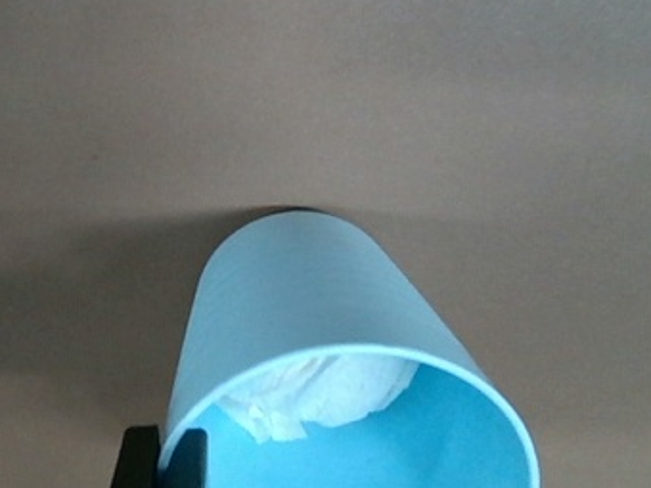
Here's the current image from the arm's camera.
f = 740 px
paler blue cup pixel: <337, 383>
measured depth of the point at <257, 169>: 0.199 meters
